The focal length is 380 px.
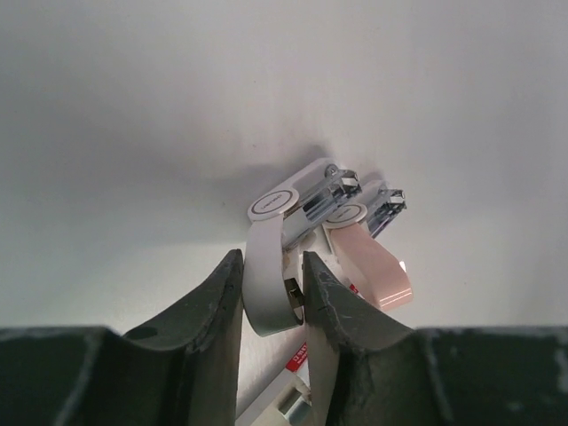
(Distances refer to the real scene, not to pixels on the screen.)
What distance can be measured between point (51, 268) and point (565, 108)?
55.4 centimetres

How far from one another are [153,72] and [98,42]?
0.074ft

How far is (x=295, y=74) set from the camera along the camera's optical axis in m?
0.20

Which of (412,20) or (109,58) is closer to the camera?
(109,58)

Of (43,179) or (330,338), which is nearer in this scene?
(330,338)

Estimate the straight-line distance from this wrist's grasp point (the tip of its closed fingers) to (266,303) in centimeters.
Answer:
2.4

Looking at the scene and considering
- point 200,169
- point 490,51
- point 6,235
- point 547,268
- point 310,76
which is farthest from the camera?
point 547,268

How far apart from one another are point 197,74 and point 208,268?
8.7cm

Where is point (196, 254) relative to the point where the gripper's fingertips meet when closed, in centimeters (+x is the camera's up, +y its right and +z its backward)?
(0.0, -3.6, -2.4)

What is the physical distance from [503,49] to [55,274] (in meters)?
0.39

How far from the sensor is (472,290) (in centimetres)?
34.0

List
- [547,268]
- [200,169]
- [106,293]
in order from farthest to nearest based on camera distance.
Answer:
[547,268] > [200,169] > [106,293]

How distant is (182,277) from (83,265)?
0.134 feet

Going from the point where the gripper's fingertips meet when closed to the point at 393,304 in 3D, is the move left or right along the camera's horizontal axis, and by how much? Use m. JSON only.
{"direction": "right", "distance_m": 0.049}

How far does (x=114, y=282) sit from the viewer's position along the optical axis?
0.497 feet

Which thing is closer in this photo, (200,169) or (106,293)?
(106,293)

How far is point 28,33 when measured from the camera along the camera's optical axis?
0.13 metres

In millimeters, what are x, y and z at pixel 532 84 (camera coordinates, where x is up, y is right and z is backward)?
(132, 257, -396)

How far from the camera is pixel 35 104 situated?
0.13 meters

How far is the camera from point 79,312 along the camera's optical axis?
0.472ft

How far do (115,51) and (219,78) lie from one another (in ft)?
0.15

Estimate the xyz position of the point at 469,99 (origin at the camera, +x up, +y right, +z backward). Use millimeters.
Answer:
(93, 154, -318)

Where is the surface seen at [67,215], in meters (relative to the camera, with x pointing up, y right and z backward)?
(-0.001, -0.080, -0.140)

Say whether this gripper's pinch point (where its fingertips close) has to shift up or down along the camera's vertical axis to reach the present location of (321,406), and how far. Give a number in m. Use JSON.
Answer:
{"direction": "down", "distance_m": 0.024}

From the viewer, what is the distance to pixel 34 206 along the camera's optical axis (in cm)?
13.3

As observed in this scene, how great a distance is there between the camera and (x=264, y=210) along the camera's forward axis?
0.17 meters

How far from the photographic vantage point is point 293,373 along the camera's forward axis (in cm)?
20.2
